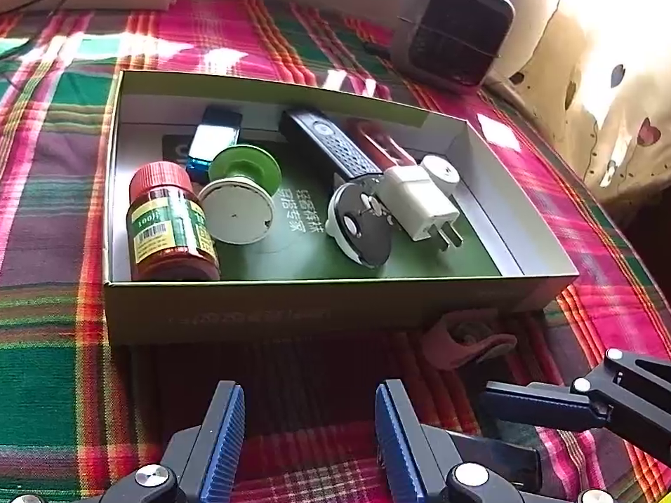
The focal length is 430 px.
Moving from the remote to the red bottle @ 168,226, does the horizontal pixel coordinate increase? No
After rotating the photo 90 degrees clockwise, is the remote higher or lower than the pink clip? Higher
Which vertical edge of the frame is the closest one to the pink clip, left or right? Right
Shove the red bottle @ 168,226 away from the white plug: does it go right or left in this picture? Left
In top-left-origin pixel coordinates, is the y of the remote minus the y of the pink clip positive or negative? Negative
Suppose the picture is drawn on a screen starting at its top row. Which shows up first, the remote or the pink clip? The remote
